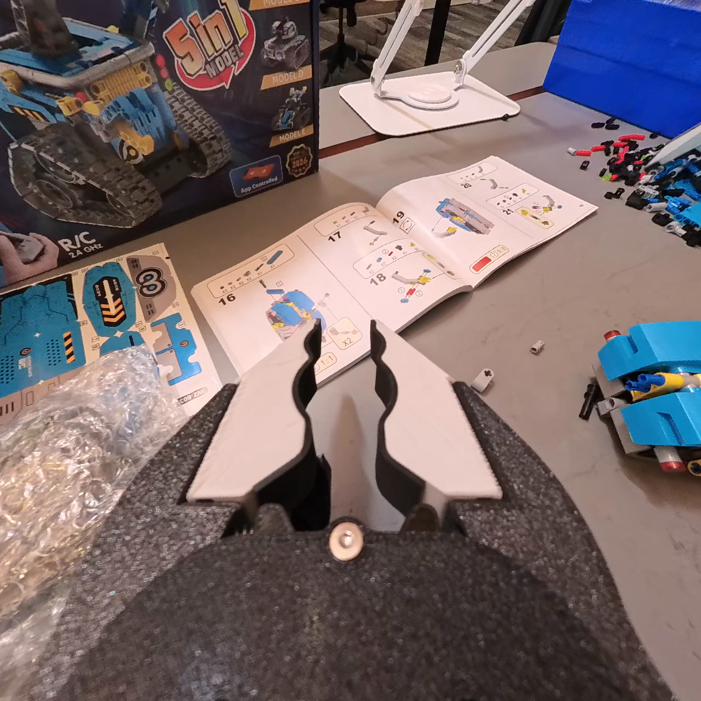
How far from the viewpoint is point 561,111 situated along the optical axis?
0.42m

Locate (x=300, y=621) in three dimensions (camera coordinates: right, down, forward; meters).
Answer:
(-0.007, 0.039, 0.043)

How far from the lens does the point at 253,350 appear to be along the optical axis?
0.655 ft

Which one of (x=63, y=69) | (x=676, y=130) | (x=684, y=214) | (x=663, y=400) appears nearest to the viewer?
(x=663, y=400)

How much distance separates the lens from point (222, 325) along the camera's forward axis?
0.692 feet

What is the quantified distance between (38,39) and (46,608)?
0.871 feet

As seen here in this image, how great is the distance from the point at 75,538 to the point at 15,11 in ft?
0.81

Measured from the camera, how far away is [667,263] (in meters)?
0.26

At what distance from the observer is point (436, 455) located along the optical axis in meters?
0.07

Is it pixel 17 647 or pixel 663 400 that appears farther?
pixel 663 400

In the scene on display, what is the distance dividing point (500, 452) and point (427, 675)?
0.153 feet

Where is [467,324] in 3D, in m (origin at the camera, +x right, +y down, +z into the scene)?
(0.087, -0.019, 0.218)

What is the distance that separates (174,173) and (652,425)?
0.35 metres

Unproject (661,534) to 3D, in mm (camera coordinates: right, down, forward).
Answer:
(159, 94, 150)

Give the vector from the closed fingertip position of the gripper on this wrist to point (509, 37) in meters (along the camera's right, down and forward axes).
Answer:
(1.455, -2.840, 2.532)

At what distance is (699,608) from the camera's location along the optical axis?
135 mm

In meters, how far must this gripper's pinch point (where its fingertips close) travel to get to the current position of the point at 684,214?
0.36

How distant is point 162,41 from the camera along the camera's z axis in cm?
18.1

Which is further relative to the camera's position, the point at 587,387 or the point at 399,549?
the point at 587,387

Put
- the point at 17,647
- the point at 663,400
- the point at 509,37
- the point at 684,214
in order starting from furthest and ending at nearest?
1. the point at 509,37
2. the point at 684,214
3. the point at 663,400
4. the point at 17,647

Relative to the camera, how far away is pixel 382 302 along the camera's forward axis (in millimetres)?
211

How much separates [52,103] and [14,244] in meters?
0.10

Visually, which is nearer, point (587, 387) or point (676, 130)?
point (587, 387)

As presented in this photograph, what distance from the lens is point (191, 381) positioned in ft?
0.62

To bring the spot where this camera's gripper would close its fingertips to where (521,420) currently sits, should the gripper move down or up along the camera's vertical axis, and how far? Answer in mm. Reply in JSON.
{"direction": "down", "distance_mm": 57}

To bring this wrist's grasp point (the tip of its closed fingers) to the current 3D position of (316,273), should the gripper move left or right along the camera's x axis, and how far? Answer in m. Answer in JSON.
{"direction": "left", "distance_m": 0.027}

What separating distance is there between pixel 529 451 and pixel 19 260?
1.105 feet
